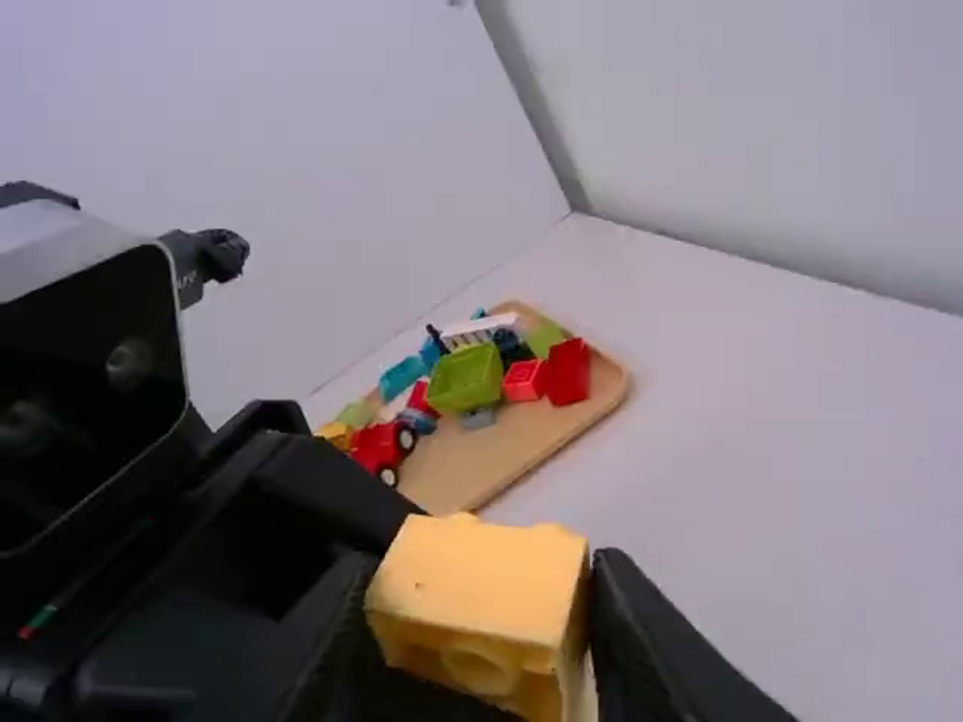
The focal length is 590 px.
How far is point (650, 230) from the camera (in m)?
0.73
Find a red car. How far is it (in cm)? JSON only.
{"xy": [382, 444], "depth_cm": 54.6}
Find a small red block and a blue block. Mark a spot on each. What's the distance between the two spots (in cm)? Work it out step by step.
Small red block: pixel (566, 367), depth: about 51.0 cm
Blue block: pixel (402, 375), depth: about 65.2 cm
Offset in the image plane: about 16.1 cm
Depth offset = 65.2 - 51.0 = 14.2 cm
Total distance = sqrt(offset in the image plane^2 + depth offset^2) = sqrt(16.1^2 + 14.2^2) = 21.5 cm
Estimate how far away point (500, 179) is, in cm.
78.8
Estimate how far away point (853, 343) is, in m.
0.41
